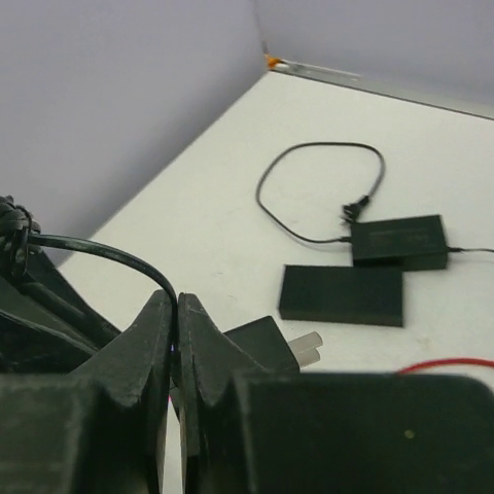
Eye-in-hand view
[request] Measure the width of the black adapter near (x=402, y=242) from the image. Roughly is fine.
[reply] about 6 cm
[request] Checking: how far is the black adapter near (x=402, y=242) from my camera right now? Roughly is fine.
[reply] about 52 cm
